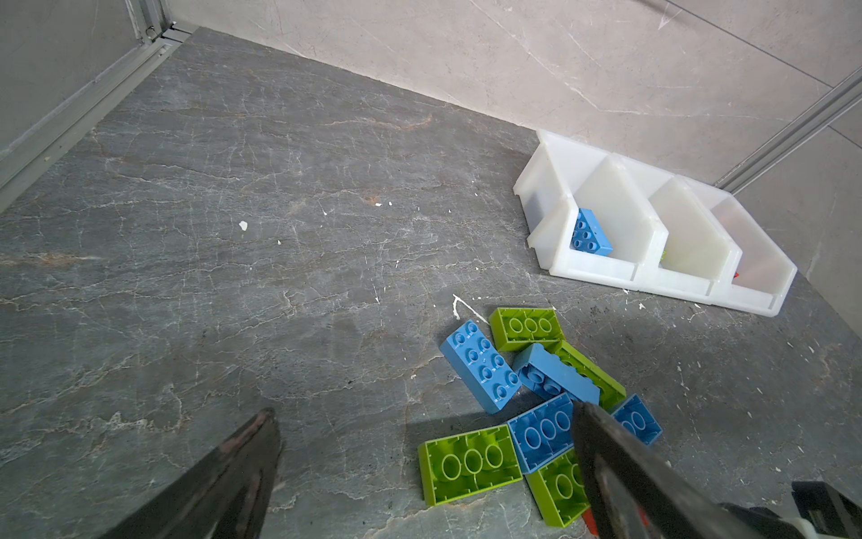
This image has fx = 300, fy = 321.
Operator: Between the narrow lime green lego at (468, 463) and the green brick at (519, 326), what's closest to the camera?
Robot: The narrow lime green lego.
Operator: Quick one: is the blue brick at (492, 380) under 0.063 m wide? Yes or no?
Robot: Yes.
Operator: What distance separates the blue brick at (492, 380) from the camera, in m?
Robot: 0.237 m.
Operator: What is the maximum extent of the narrow lime green lego at (468, 463), in m?
Robot: 0.067 m.
